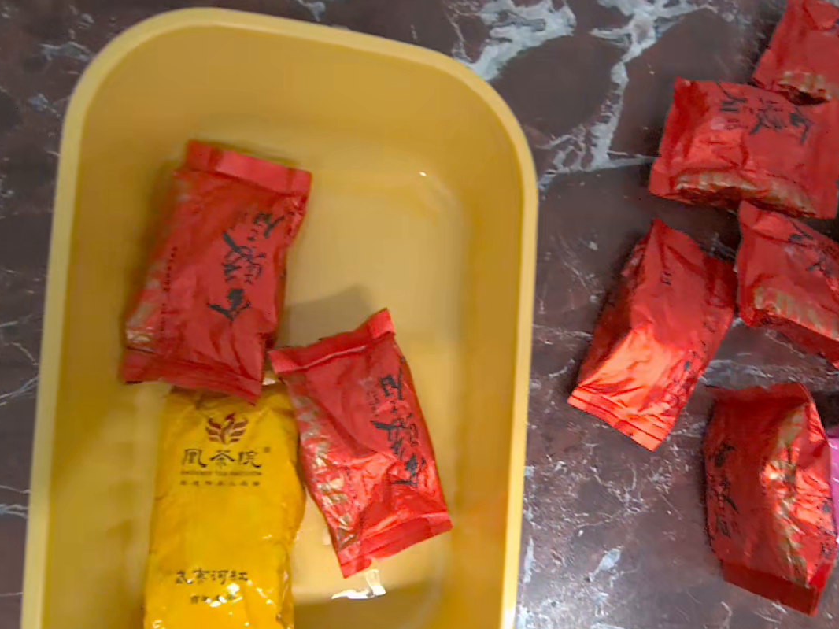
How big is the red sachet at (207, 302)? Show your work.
Actual size ≈ 9.7 cm
Endpoints: (185, 388), (245, 155)
Size in the image = sqrt((245 - 185)^2 + (388 - 155)^2) = 241 px
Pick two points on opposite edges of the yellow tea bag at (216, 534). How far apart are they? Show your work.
Actual size ≈ 5.2 cm
Endpoints: (151, 528), (291, 541)
Size in the image = sqrt((291 - 151)^2 + (541 - 528)^2) = 141 px
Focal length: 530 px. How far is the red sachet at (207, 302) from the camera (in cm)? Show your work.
Depth = focal length * actual size / size in the image = 530 * 9.7 / 241 = 21.3 cm
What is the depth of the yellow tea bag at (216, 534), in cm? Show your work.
Depth = focal length * actual size / size in the image = 530 * 5.2 / 141 = 19.5 cm
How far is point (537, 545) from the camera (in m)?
0.27
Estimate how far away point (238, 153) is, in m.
0.23
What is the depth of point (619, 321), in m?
0.26
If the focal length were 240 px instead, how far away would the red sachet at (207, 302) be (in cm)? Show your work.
Depth = focal length * actual size / size in the image = 240 * 9.7 / 241 = 9.7 cm
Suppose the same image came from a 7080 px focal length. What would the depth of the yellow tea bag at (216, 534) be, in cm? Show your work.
Depth = focal length * actual size / size in the image = 7080 * 5.2 / 141 = 261.1 cm
